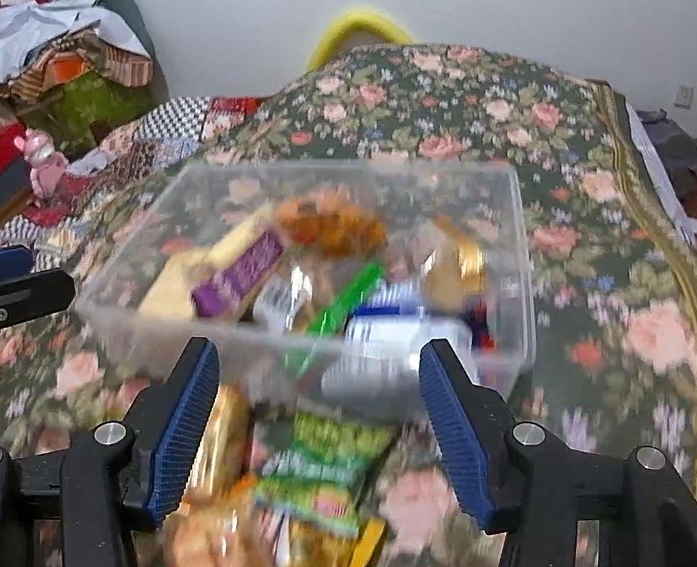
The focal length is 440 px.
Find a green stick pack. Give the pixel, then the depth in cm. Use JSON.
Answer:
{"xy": [340, 306], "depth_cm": 25.0}

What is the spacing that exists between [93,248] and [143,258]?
7.42 inches

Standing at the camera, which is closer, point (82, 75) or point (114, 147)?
point (114, 147)

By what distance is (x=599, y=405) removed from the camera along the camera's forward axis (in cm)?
21.3

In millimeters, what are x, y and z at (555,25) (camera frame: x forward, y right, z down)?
(1201, 741, -865)

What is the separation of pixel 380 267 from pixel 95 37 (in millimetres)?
1642

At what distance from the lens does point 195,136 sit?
1.01 metres

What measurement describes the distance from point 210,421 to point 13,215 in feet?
3.58

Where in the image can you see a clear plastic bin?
(519, 256)

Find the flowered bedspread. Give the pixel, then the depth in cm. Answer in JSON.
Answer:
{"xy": [612, 211], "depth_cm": 40.2}

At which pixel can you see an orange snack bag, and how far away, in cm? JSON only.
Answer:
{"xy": [329, 220], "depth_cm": 27.3}

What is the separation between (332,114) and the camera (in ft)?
1.95

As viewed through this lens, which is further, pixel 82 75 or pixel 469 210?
pixel 82 75

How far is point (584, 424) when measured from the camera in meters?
0.21

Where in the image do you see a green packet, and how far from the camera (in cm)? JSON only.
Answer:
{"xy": [329, 453], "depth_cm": 21.3}

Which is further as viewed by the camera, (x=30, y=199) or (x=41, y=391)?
(x=30, y=199)

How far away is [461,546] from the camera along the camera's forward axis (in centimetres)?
18.7

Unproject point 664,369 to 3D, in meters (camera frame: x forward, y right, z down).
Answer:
(0.211, 0.191, 0.057)

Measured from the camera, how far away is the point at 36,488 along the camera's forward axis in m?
0.06

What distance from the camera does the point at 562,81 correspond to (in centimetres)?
57.7

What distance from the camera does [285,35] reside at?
1.43 metres

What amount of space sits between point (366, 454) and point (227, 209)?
0.739ft
